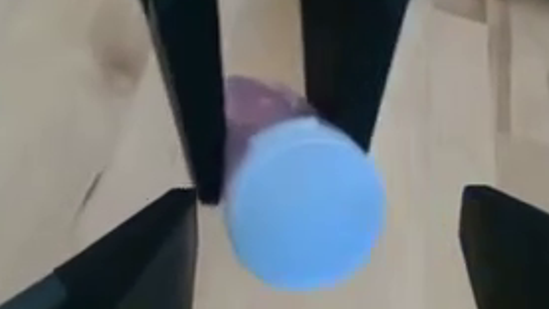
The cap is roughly 2.6 cm across.
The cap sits 10.2 cm from the camera.
